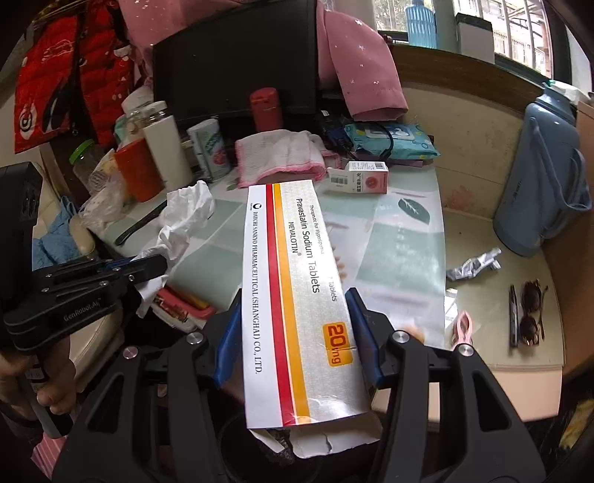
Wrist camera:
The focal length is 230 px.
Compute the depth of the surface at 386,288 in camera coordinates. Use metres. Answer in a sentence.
From the viewpoint of this photo, the surface at 386,288 is 0.204 metres away.
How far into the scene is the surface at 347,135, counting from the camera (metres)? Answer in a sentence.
The surface at 347,135 lies at roughly 0.406 metres from the camera.
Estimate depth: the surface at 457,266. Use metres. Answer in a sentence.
From where the picture was taken, the surface at 457,266 is about 0.361 metres away.
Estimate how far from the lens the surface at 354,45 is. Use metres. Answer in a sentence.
The surface at 354,45 has a depth from the camera of 0.300 metres.
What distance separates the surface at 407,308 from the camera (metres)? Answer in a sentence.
The range from the camera to the surface at 407,308 is 0.180 metres.
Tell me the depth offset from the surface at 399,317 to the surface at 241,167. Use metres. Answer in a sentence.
With the surface at 399,317 set to zero depth, the surface at 241,167 sits at 0.236 metres.
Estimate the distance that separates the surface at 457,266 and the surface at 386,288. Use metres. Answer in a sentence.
The direct distance between the surface at 457,266 and the surface at 386,288 works out to 0.274 metres.
